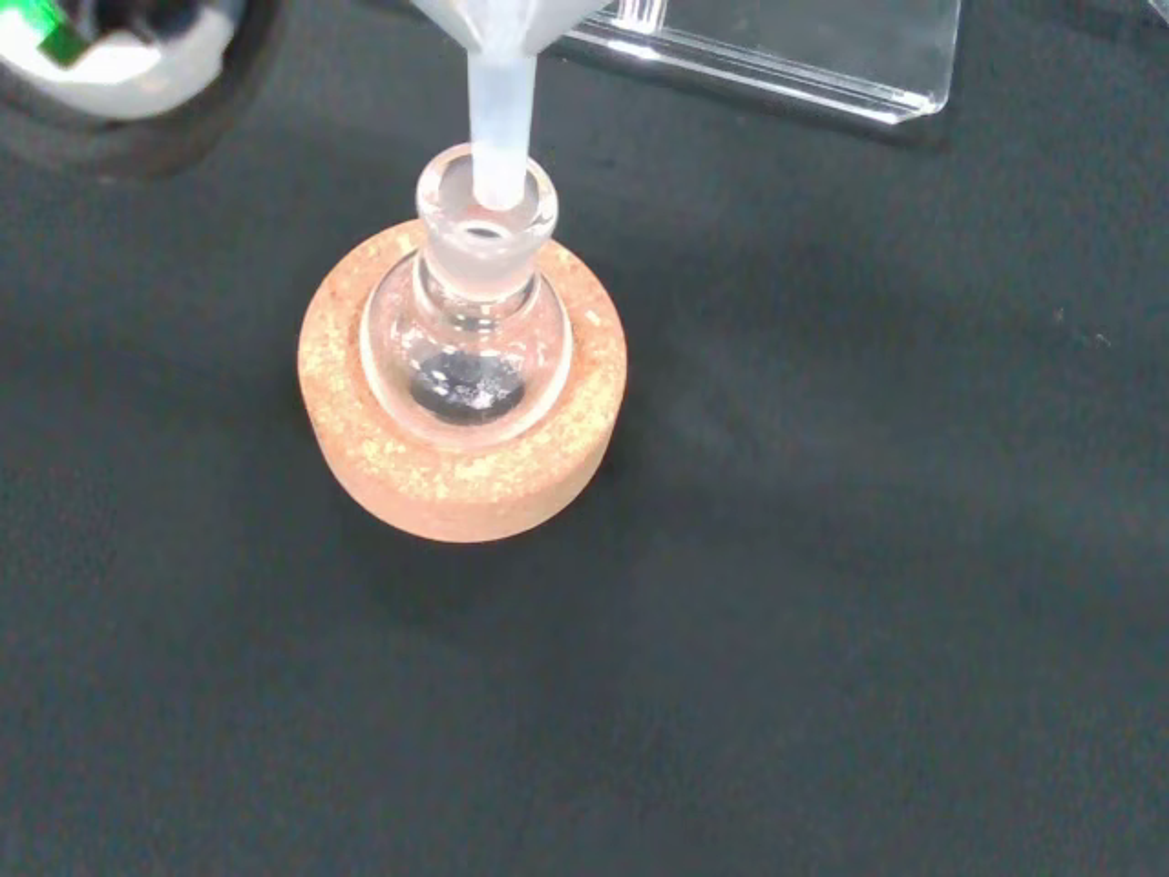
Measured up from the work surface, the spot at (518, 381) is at 3.7 centimeters.
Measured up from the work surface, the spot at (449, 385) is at 3.9 centimeters.
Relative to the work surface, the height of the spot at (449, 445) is 2.9 centimeters.
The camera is 27.2 centimeters above the work surface.
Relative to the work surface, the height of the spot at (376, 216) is 0.0 centimeters.
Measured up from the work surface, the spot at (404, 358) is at 4.0 centimeters.
